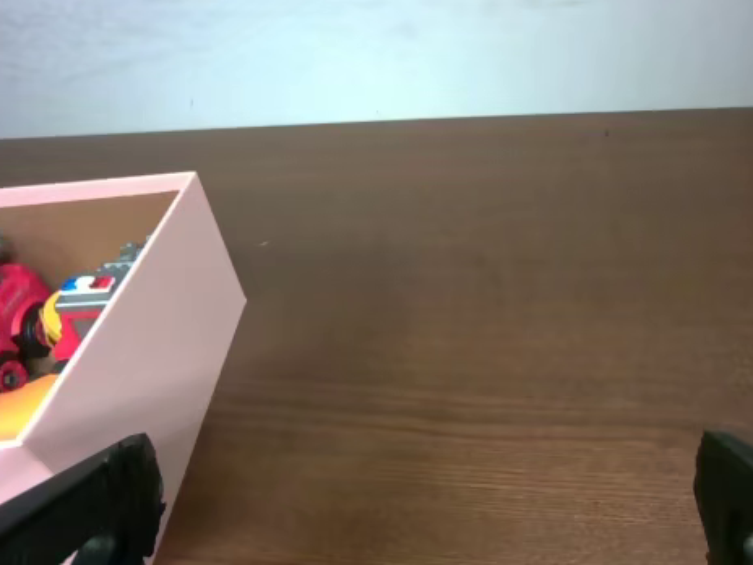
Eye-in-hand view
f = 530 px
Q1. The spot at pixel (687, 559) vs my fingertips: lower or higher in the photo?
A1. lower

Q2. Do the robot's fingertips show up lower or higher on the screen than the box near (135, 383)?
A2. lower

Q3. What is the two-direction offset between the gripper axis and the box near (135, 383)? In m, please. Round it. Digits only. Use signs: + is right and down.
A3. (-0.12, 0.07)

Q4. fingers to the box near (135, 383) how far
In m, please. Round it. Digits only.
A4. 0.19

